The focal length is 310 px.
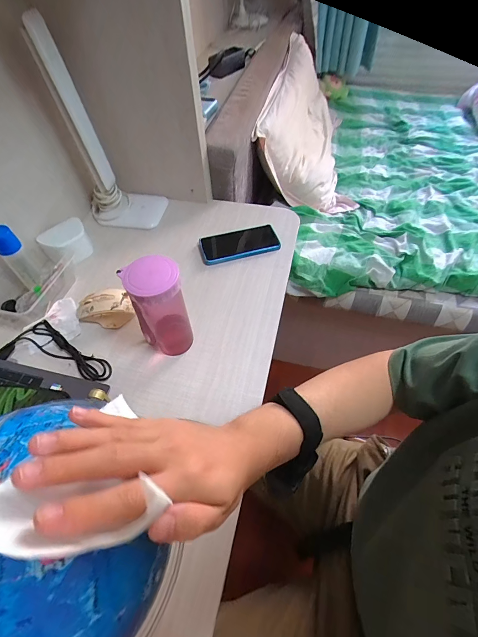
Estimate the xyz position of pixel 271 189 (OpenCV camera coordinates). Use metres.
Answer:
(0.106, -0.425, 1.012)

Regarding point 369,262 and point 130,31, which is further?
point 369,262

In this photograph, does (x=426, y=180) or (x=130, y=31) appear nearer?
(x=130, y=31)

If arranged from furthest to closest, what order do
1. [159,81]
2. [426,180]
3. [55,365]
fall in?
1. [426,180]
2. [159,81]
3. [55,365]

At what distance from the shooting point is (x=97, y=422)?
21.5cm

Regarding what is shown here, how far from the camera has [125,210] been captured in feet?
2.383

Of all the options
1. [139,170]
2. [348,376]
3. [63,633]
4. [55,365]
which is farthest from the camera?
[139,170]

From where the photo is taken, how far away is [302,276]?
2.813 feet

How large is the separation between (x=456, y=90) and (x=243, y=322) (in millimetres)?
1911

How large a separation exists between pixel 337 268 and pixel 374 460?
52.0 centimetres

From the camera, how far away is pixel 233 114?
2.490 ft

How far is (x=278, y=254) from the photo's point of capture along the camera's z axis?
64.5cm

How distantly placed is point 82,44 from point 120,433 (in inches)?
27.69

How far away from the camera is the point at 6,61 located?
52.3 cm

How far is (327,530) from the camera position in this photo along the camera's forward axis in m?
0.510

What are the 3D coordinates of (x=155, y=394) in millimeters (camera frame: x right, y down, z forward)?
(-130, 118, 477)

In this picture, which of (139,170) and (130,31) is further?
(139,170)

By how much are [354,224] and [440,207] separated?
350 mm

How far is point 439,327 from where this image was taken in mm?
880

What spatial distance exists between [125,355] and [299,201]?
79.9 centimetres

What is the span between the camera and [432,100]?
5.105 ft

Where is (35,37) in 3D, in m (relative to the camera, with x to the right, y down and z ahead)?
(-0.320, -0.443, 0.485)

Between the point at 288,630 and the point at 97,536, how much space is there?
1.745 feet
